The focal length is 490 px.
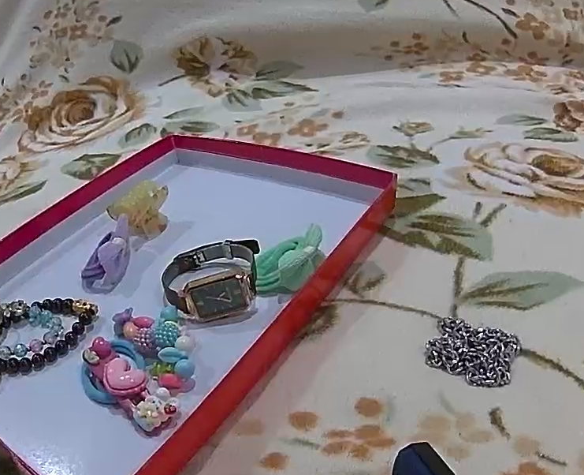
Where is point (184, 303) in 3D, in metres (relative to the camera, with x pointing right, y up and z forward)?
(-0.059, -0.036, 0.260)

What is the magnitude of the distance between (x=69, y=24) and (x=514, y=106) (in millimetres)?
571

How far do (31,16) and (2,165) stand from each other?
0.24 metres

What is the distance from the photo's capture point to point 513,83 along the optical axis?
1.684ft

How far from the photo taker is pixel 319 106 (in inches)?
19.95

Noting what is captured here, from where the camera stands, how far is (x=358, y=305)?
266 mm

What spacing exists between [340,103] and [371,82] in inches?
2.88

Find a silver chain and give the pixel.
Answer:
[474,352]

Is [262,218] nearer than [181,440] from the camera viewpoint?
No

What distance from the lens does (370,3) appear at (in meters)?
0.55

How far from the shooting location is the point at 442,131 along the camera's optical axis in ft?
1.45

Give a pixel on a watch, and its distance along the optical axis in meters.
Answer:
(217,286), 0.255 meters

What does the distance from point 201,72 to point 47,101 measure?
8.72 inches

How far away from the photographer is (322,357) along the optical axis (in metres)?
0.23

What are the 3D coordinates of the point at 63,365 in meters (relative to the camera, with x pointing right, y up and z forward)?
(-0.124, -0.069, 0.238)

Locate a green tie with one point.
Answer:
[288,258]

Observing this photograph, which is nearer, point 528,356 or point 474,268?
point 528,356

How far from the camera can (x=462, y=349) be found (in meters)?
0.23

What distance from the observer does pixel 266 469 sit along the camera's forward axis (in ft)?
0.60

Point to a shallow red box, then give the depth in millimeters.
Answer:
(335,279), 279 millimeters

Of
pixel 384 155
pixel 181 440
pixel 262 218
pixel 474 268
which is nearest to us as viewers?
pixel 181 440
